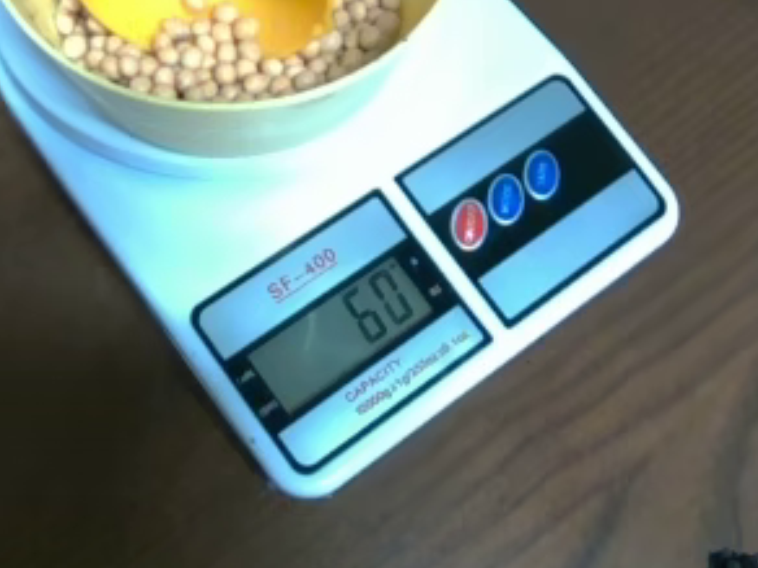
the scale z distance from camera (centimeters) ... 24.1
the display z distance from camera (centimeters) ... 23.9
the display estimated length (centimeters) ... 5.1
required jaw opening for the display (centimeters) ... 2.0
